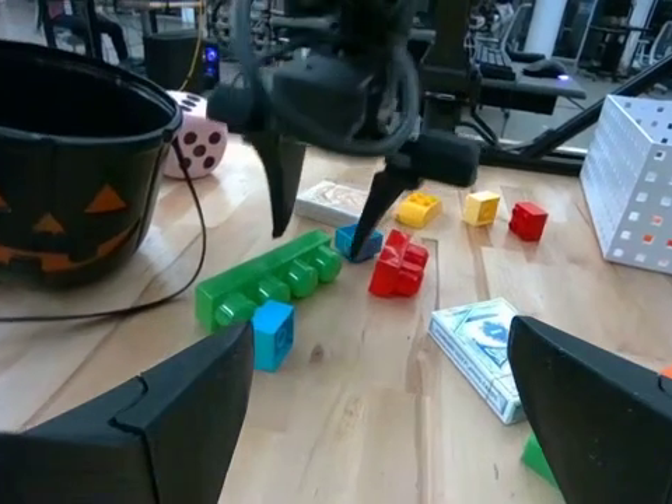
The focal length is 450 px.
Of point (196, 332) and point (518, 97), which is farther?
point (518, 97)

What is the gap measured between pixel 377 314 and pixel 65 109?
32.1 cm

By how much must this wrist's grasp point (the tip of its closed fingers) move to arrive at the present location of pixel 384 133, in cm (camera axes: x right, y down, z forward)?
(1.7, -9.1, 16.2)

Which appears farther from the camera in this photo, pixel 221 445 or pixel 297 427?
pixel 297 427

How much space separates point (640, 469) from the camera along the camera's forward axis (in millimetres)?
65

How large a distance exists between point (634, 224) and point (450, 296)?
0.207 m

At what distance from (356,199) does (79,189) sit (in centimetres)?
28.1

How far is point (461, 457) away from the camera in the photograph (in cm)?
25.1

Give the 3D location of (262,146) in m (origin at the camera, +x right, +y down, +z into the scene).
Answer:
(-0.051, -0.074, 0.318)

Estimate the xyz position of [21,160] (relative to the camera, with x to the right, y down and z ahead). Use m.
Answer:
(-0.183, -0.054, 0.266)

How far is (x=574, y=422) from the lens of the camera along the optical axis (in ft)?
0.262

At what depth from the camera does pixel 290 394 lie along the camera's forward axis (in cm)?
28.3

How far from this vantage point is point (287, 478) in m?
0.234

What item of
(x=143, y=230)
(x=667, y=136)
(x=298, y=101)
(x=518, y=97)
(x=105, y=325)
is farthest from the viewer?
(x=518, y=97)

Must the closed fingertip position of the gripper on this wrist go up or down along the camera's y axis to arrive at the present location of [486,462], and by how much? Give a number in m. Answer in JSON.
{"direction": "down", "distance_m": 0.097}

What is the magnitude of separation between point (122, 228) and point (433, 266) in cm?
26.7

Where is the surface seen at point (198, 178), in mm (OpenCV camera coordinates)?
(-173, -92, 573)

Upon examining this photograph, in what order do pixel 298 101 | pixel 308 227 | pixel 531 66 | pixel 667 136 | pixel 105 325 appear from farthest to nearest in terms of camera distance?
pixel 531 66, pixel 667 136, pixel 308 227, pixel 105 325, pixel 298 101

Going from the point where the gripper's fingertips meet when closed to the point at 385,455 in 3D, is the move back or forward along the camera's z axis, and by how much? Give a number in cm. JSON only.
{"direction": "forward", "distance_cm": 14.0}

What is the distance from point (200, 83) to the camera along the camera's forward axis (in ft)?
15.647

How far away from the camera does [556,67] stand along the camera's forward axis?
123.7cm

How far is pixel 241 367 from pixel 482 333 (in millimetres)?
255

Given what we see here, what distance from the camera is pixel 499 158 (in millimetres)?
703

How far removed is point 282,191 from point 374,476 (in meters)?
0.201

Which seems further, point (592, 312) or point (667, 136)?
point (667, 136)

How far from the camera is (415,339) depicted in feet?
1.102

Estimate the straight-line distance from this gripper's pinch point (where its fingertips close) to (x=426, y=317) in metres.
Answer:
0.259
